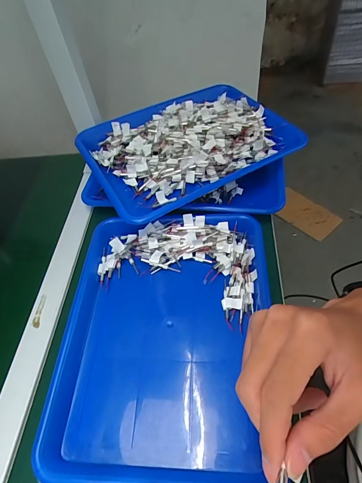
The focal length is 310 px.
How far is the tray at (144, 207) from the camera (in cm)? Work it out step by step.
Edges: (115, 210), (300, 129)
Real size ≈ 33.7 cm
Size in pixels = sqrt((300 - 115)^2 + (210 - 129)^2) = 202 px
Depth = focal length * real size / size in pixels = 310 * 33.7 / 202 = 51.7 cm
